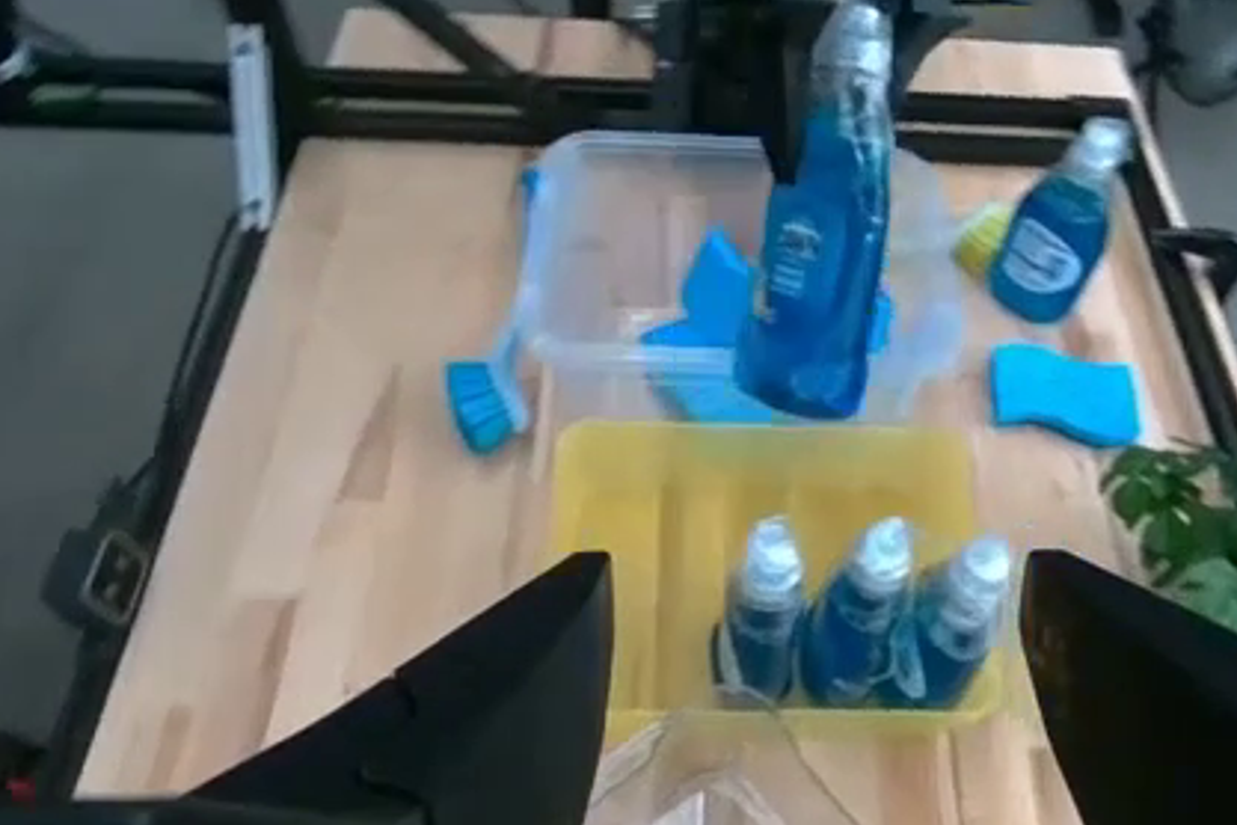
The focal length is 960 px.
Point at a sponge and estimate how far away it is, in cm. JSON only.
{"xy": [1060, 396], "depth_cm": 70.1}
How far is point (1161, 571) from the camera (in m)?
0.563
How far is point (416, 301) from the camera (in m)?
0.731
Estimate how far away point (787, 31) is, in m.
0.355
